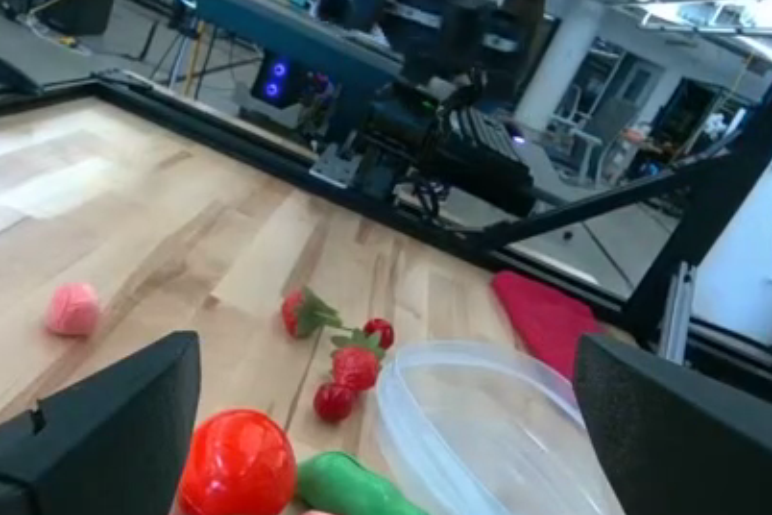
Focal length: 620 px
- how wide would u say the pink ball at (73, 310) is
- 32 millimetres.
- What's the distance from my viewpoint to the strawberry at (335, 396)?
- 414 millimetres.
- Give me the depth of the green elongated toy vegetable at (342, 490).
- 331 millimetres.
